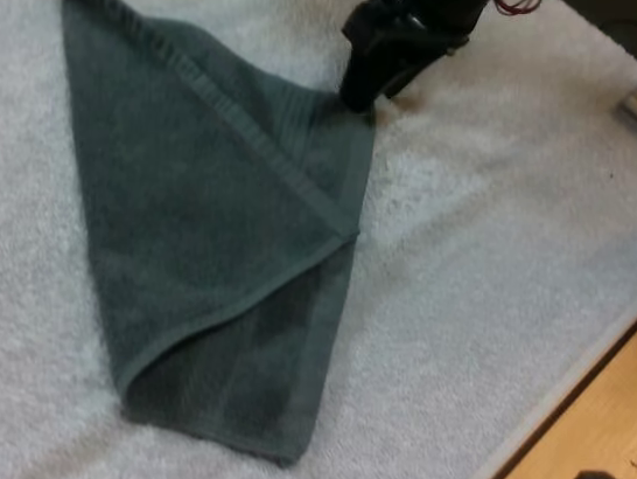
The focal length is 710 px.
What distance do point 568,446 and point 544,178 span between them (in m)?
0.201

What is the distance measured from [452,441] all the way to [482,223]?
0.516 feet

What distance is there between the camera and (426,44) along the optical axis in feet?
1.506

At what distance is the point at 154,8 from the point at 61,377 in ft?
0.923

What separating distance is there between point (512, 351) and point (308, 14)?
11.81 inches

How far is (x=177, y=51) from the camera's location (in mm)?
498

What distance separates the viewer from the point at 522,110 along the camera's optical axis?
0.551 meters

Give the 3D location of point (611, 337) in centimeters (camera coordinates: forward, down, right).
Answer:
(44.6, 6.2, 18.7)

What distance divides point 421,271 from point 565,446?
0.431 feet

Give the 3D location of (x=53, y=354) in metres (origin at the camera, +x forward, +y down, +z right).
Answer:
(0.365, 0.058, -0.133)

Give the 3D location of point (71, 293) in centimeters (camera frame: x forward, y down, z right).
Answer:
(38.6, 2.9, -13.1)

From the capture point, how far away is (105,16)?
1.636ft

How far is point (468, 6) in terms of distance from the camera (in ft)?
1.462

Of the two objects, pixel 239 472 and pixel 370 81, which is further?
pixel 370 81

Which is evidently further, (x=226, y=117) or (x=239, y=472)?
(x=226, y=117)

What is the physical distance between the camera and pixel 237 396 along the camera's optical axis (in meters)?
0.371

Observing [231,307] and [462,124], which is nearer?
[231,307]

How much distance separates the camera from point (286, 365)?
387 millimetres

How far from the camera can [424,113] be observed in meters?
0.524

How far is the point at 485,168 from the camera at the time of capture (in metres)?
0.507

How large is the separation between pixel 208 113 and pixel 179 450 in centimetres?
22.3
